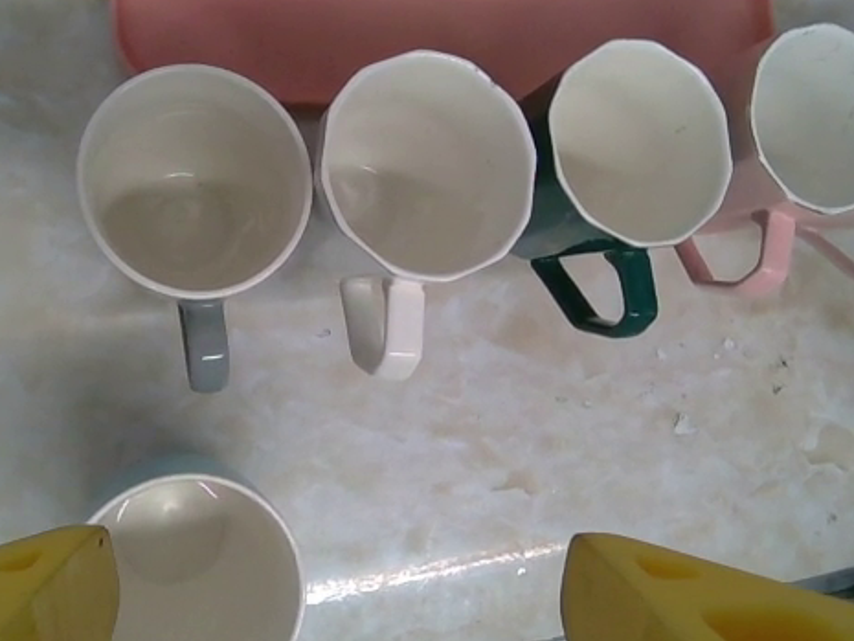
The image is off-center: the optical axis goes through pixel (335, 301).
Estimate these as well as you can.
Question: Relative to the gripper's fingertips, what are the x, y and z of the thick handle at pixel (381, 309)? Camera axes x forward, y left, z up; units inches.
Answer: [6.8, -0.6, 1.2]

